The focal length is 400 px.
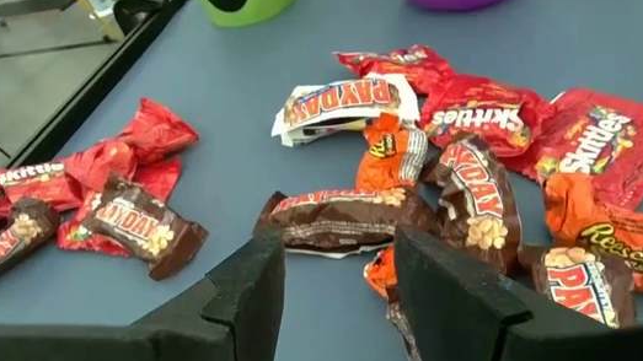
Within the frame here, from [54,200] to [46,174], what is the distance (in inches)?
1.11

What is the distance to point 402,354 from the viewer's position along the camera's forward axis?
17.6 centimetres

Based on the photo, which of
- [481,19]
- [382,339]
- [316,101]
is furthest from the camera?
[481,19]

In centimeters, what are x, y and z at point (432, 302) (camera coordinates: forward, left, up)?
(8.2, -2.2, -2.5)

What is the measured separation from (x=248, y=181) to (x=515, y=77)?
0.199 meters

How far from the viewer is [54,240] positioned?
0.270m

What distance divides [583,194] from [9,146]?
2696 millimetres

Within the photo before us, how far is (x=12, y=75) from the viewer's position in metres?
2.804

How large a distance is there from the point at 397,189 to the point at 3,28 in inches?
188.07

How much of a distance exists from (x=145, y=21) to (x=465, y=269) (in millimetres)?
515

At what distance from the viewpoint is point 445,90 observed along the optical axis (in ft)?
0.907

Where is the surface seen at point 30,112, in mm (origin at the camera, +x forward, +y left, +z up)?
(2345, 1792, 420)

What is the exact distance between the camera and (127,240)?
9.26 inches

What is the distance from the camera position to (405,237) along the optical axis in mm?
97

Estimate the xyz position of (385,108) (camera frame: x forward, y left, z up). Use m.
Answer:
(0.257, -0.040, 0.046)

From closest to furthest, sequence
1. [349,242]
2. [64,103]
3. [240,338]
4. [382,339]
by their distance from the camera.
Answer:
[240,338]
[382,339]
[349,242]
[64,103]

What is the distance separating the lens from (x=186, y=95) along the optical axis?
1.204ft

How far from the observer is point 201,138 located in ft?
1.033

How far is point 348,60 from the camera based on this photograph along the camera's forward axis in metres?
0.308

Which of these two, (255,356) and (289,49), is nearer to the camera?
(255,356)

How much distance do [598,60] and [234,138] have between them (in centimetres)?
26.2

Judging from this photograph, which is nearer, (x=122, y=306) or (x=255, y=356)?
(x=255, y=356)

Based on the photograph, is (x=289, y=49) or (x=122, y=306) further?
(x=289, y=49)
